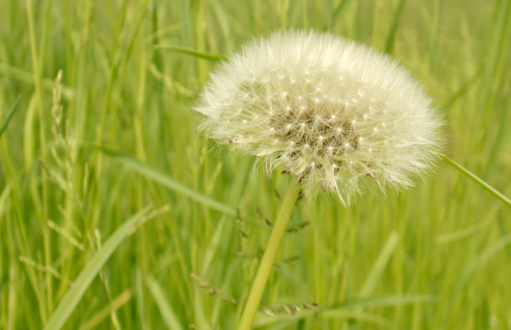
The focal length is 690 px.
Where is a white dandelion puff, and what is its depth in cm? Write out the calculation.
Location: (323, 112)
Edge pixels: (207, 83), (440, 143)
Size in pixels = √((440 − 207)² + (143 − 83)²) = 241 px
True size ≈ 4.9 cm
Depth = focal length × true size / size in pixels = 690 × 4.9 / 241 = 14.0 cm
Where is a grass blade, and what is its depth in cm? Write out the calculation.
Location: (170, 182)
Edge pixels: (102, 148), (235, 214)
Size in pixels = √((235 − 102)² + (214 − 148)²) = 148 px
True size ≈ 3.4 cm
Depth = focal length × true size / size in pixels = 690 × 3.4 / 148 = 15.9 cm
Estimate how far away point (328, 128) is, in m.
0.138
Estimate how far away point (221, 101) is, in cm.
14.9
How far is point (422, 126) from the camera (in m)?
0.145
